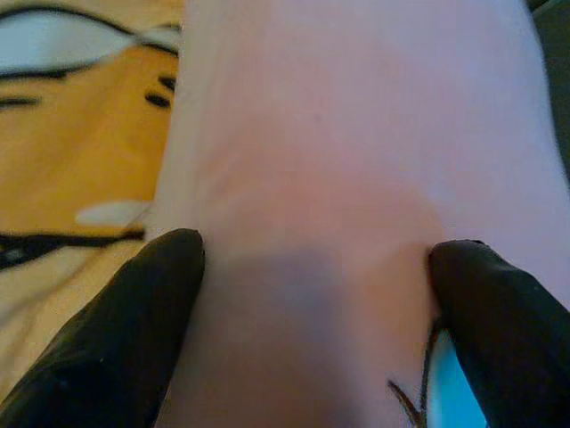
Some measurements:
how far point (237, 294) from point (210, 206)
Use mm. roughly 28 mm
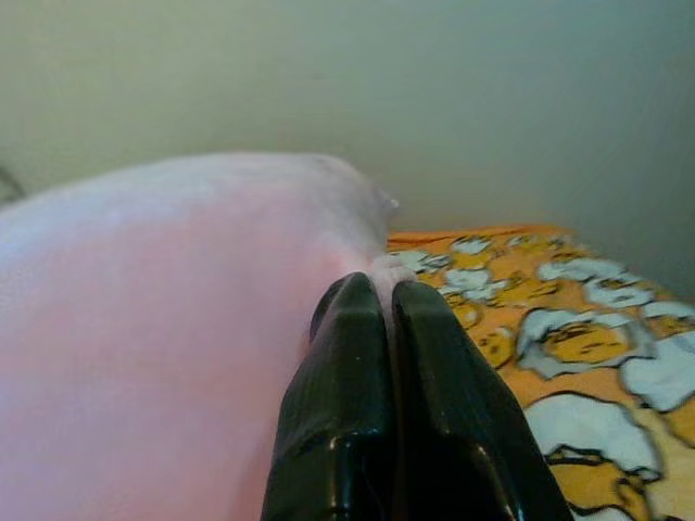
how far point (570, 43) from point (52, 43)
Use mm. roughly 986 mm
